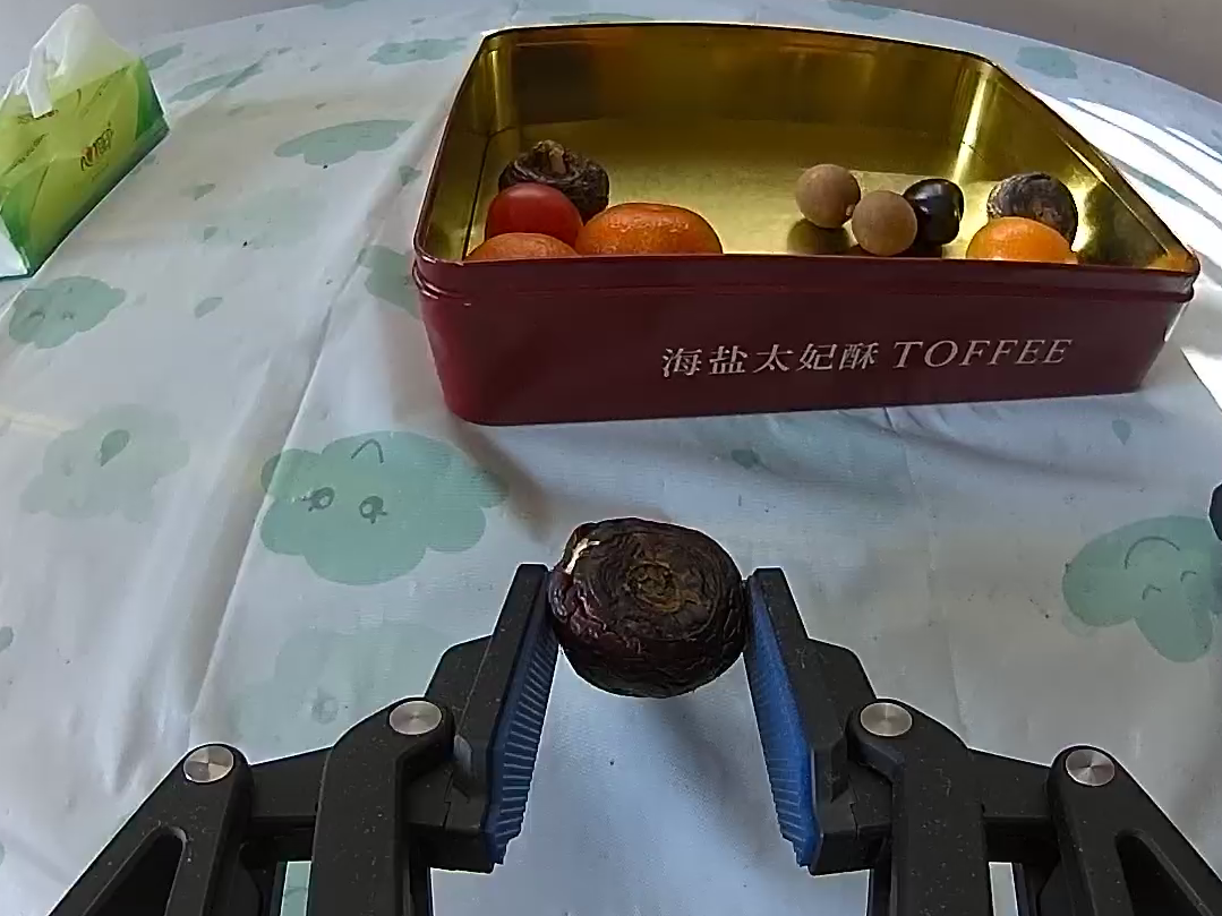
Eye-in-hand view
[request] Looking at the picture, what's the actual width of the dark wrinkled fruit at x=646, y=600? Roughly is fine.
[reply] 3 cm
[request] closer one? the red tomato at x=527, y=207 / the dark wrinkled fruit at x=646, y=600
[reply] The dark wrinkled fruit
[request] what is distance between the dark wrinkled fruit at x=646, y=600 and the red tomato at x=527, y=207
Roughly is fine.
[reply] 14 cm
